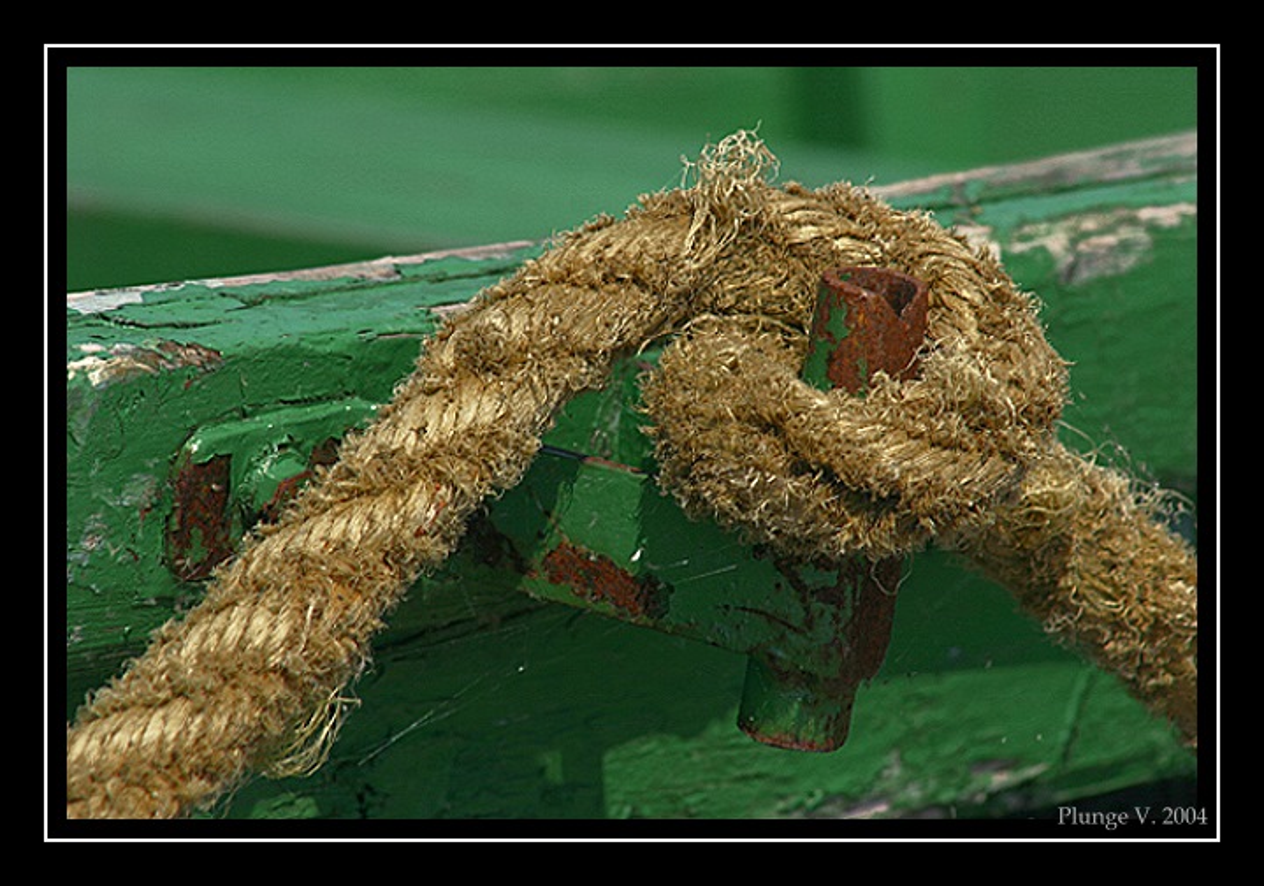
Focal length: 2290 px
- What width must the gripper clear to close on the rope knot (centimetres)?
- That'd be about 10.5 cm.
